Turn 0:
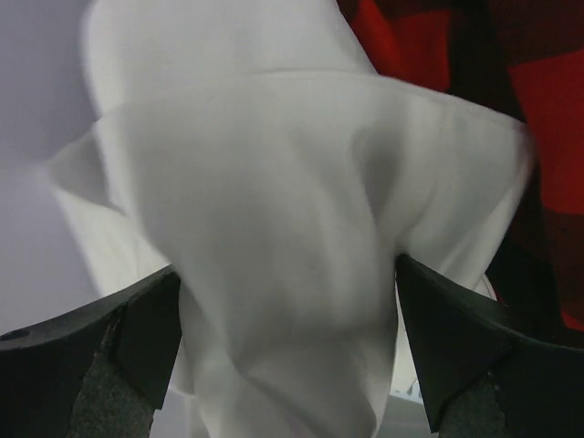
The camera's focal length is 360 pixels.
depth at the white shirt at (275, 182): 12.3 centimetres
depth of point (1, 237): 16.2 centimetres
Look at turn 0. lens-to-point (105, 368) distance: 7.9 centimetres
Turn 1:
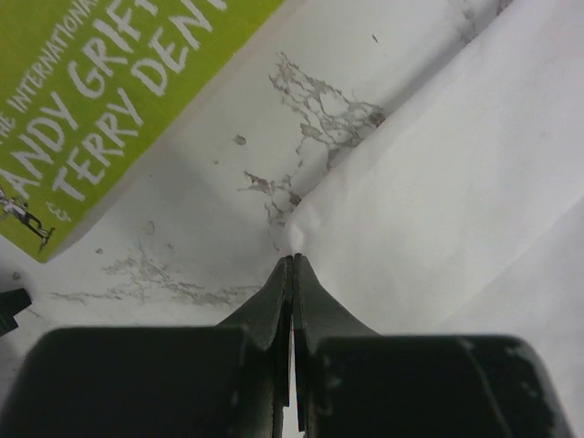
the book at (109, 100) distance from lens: 9.4 centimetres
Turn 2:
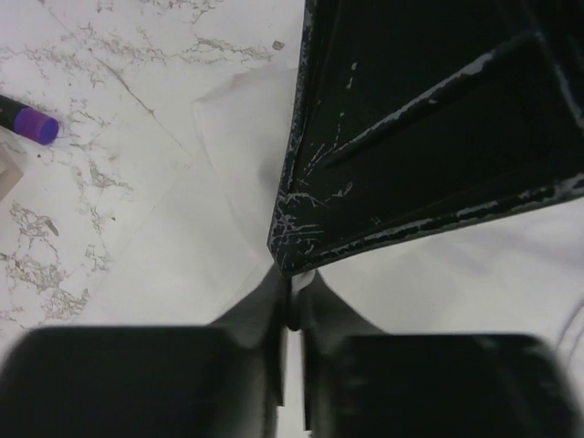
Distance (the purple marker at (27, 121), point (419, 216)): 36.4 centimetres
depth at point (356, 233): 8.7 centimetres
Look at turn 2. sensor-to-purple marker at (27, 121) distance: 31.1 centimetres
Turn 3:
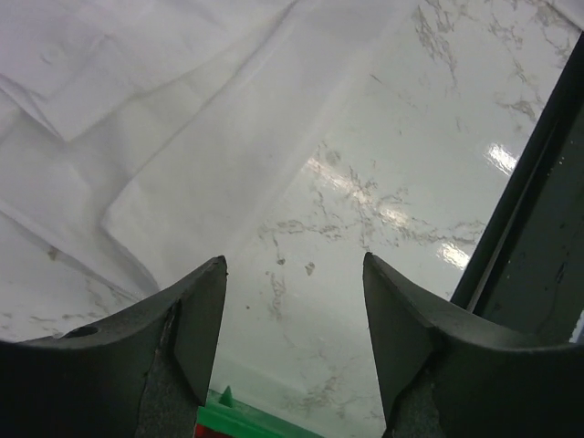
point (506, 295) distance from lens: 35.2 centimetres
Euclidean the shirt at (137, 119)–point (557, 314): 43.5 centimetres
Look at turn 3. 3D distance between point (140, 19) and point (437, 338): 27.7 centimetres
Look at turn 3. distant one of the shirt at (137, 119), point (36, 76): the shirt at (137, 119)
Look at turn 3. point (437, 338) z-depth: 7.1 centimetres
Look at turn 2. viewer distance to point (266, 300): 9.5 centimetres
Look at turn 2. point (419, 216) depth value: 7.4 centimetres
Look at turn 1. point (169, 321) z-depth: 17.0 centimetres
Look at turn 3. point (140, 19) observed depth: 24.7 centimetres
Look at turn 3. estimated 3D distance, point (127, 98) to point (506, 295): 37.4 centimetres
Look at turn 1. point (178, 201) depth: 15.3 centimetres
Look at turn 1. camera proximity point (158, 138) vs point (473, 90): point (158, 138)
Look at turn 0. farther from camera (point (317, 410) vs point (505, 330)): point (317, 410)
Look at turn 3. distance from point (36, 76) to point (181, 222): 12.5 centimetres
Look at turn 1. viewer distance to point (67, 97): 9.3 centimetres
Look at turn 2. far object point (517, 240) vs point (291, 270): point (517, 240)
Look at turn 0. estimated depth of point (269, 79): 12.5 centimetres
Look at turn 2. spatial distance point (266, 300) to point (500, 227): 19.6 centimetres
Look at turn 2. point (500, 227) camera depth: 23.0 centimetres
